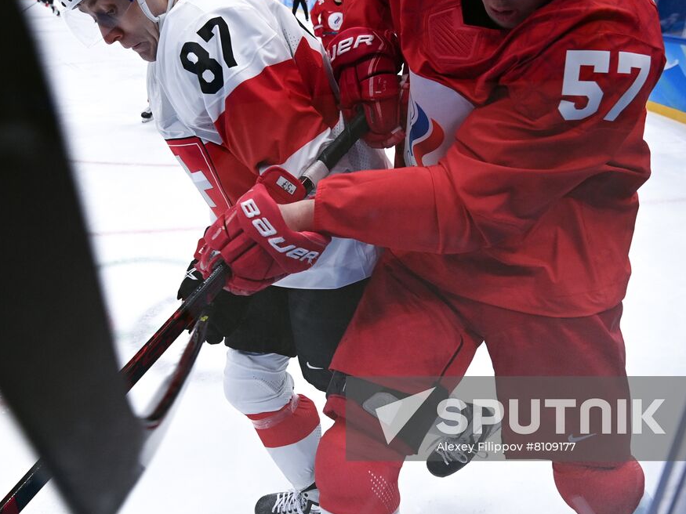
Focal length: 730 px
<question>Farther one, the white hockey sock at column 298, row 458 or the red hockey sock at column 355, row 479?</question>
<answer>the white hockey sock</answer>
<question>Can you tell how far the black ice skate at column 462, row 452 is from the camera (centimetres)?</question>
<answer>157.1 centimetres</answer>
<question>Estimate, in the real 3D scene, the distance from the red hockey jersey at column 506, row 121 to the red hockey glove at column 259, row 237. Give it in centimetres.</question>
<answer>46.9 centimetres</answer>
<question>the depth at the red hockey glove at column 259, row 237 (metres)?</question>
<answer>1.303 metres</answer>
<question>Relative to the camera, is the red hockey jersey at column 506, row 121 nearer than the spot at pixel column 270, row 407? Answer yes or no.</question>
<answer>yes</answer>
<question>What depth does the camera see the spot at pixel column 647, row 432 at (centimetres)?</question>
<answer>142.3 centimetres</answer>
